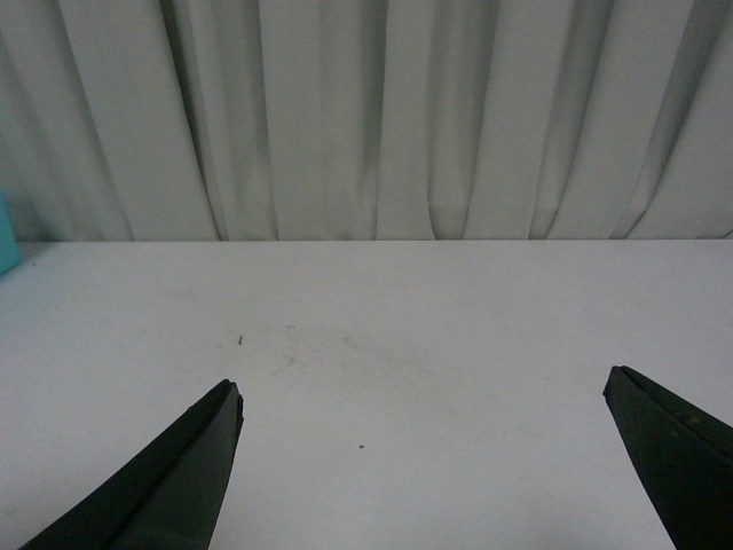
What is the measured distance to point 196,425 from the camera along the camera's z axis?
8.2cm

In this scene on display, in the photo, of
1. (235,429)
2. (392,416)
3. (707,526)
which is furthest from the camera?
(392,416)

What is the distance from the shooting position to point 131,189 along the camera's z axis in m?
0.602

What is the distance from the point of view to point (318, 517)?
0.338 m

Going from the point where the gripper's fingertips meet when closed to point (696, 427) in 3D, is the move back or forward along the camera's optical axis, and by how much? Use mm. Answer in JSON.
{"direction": "back", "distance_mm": 23}

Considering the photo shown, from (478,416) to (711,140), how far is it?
47.6 cm

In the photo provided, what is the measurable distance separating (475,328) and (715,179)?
1.295ft

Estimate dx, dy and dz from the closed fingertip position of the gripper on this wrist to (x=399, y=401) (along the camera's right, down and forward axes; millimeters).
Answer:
(23, 95, 341)

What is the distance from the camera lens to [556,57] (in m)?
0.514

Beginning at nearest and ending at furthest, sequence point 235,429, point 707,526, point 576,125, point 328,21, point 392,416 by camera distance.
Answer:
point 707,526 < point 235,429 < point 392,416 < point 328,21 < point 576,125

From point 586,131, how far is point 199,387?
0.546 meters

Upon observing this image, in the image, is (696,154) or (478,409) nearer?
(478,409)

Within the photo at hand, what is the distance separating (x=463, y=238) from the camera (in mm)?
689

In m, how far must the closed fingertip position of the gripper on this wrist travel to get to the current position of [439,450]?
0.320

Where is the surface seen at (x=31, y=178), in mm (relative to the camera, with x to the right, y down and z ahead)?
(-446, -136, 600)

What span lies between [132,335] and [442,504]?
39.2cm

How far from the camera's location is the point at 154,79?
52.2 centimetres

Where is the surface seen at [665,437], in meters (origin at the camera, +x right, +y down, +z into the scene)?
(0.055, 0.029, 0.082)

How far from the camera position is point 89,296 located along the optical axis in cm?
59.3

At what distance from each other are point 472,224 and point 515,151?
0.113m

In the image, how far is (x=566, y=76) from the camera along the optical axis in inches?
21.29

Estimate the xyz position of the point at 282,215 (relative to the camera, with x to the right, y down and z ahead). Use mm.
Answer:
(-118, -90, 635)

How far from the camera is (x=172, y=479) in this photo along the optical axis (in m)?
0.072

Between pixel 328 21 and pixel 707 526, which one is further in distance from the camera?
pixel 328 21

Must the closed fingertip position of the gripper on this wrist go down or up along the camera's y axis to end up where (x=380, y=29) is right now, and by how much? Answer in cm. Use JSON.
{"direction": "up", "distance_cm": 30.3}

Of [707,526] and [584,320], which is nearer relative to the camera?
[707,526]

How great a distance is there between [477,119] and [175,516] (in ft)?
1.889
